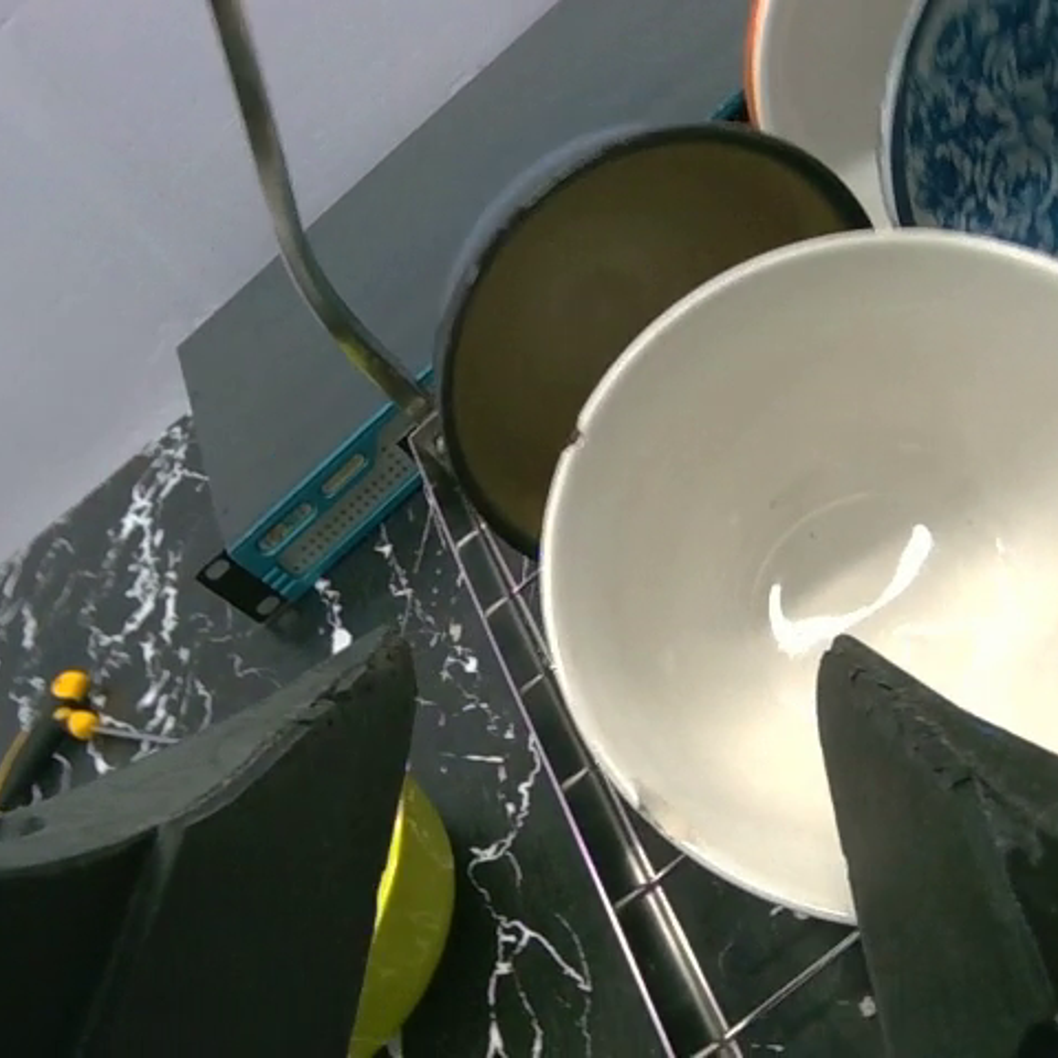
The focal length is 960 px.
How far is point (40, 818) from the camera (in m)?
0.077
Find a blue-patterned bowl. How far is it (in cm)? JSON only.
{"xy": [1026, 111], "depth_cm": 26.0}
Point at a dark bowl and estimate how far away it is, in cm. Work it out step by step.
Pixel: (638, 285)
Endpoints: (446, 444), (762, 134)
Span in the image = √((762 − 446)² + (444 − 134)²) = 443 px
True span ≈ 10.7 cm
Distance = focal length × true span / span in the image = 960 × 10.7 / 443 = 23.2 cm
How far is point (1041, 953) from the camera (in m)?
0.070
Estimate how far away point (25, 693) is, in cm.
56.8
